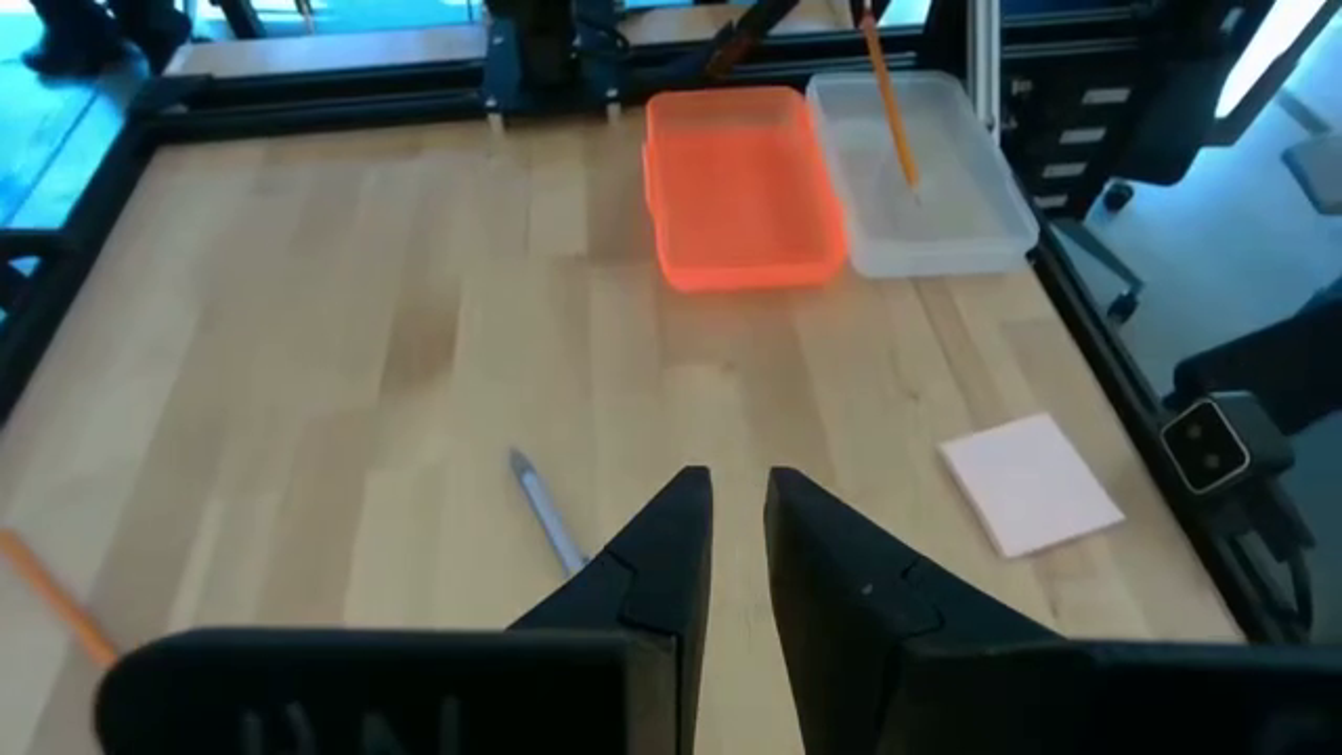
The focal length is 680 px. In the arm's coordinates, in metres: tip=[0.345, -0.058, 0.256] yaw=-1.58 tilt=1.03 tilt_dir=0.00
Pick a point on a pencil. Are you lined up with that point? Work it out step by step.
Pencil: at (87, 626)
Going straight down, the gripper lands: below the image
Error right in the image ~ -0.327 m
Error up in the image ~ 0.069 m
Image right, in the arm's axes = (cos(yaw), sin(yaw)) = (cos(-1.58), sin(-1.58)) = (-0.009, -1.000)
Image up, in the arm's axes = (-sin(yaw), cos(yaw)) = (1.000, -0.009)
Move = error right * image right + error up * image up = -0.327 * (-0.009, -1.000) + 0.069 * (1.000, -0.009) = (0.072, 0.326) m
Target = tip + move = (0.345, -0.058) + (0.072, 0.326) = (0.417, 0.268) m
Distance to move = sqrt(0.072**2 + 0.326**2) = 0.334 m
Lined up (within 0.02 m)? 0.334 >= 0.02, so no
